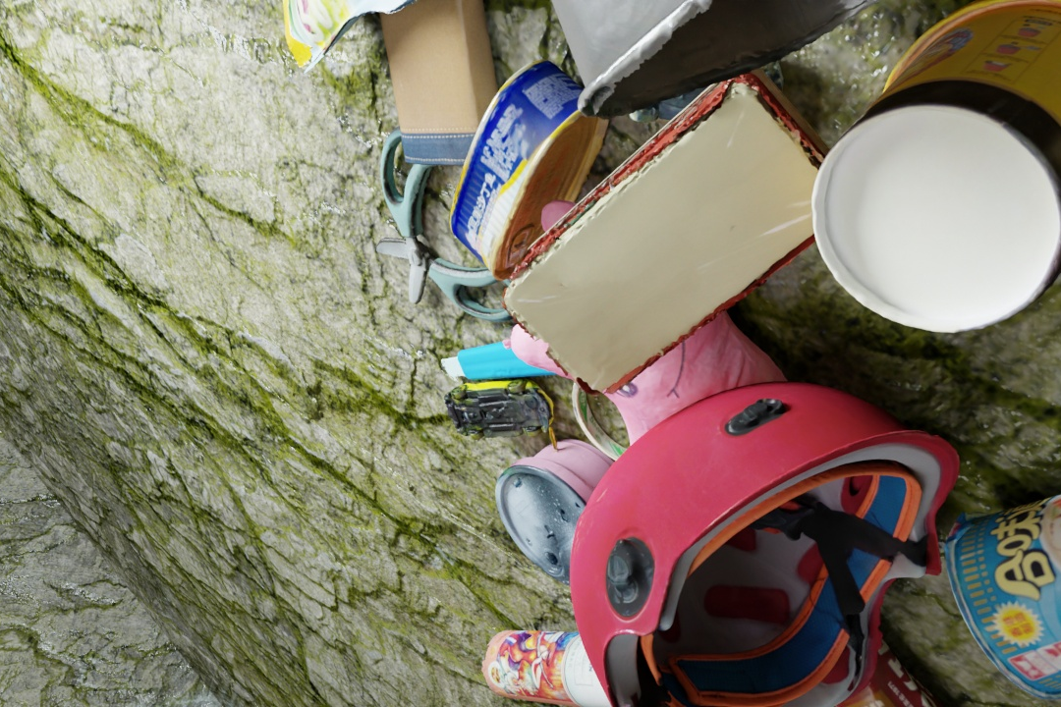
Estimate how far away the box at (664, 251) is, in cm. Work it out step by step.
Edges: (544, 342), (808, 125)
True span ≈ 17.4 cm
Apparent span = √((808 − 544)² + (342 − 125)²) = 342 px
Focal length ≈ 900 px
Distance from the camera = focal length × true span ÷ apparent span = 900 × 17.4 ÷ 342 = 45.8 cm
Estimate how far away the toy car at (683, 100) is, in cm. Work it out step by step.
Edges: (631, 120), (781, 70)
True span ≈ 8.4 cm
Apparent span = √((781 − 631)² + (120 − 70)²) = 158 px
Distance from the camera = focal length × true span ÷ apparent span = 900 × 8.4 ÷ 158 = 47.8 cm
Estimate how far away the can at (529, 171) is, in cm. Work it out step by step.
Edges: (582, 89), (455, 238)
True span ≈ 12.5 cm
Apparent span = √((582 − 455)² + (238 − 89)²) = 196 px
Distance from the camera = focal length × true span ÷ apparent span = 900 × 12.5 ÷ 196 = 57.4 cm
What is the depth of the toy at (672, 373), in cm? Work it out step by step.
Edges: (542, 210), (783, 380)
True span ≈ 18.7 cm
Apparent span = √((783 − 542)² + (380 − 210)²) = 295 px
Distance from the camera = focal length × true span ÷ apparent span = 900 × 18.7 ÷ 295 = 57.1 cm
